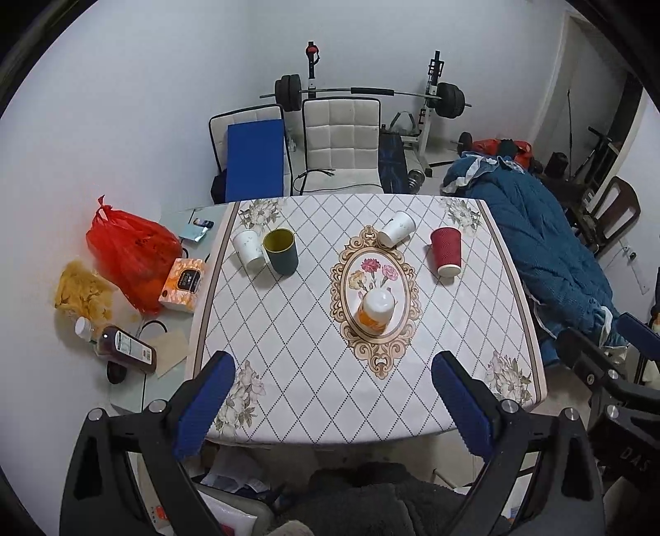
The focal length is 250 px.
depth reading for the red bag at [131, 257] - 0.48 m.
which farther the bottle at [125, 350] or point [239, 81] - Point [239, 81].
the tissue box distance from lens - 0.55 m.
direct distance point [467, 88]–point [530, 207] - 1.37 m.
